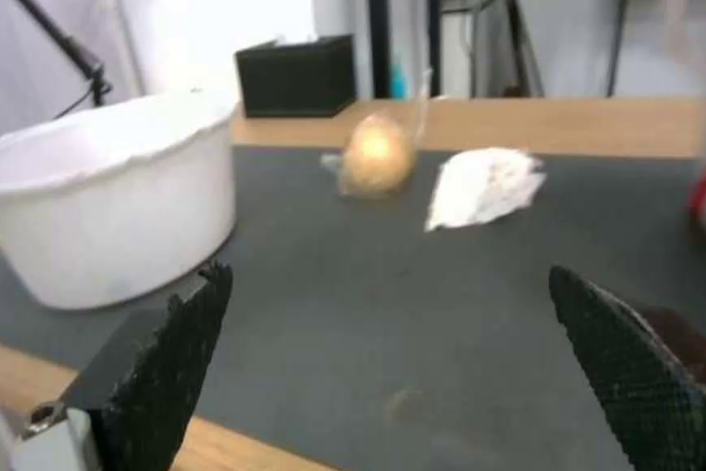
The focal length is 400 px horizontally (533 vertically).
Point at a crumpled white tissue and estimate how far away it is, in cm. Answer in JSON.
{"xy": [485, 184], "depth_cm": 40.1}
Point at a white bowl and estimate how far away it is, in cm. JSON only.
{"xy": [112, 196], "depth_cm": 29.1}
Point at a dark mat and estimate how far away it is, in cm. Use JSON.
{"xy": [380, 310], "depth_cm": 29.7}
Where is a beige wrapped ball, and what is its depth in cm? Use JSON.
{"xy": [376, 152], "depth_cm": 42.5}
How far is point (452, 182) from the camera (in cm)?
41.7
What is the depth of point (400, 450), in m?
0.211
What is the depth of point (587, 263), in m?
0.309
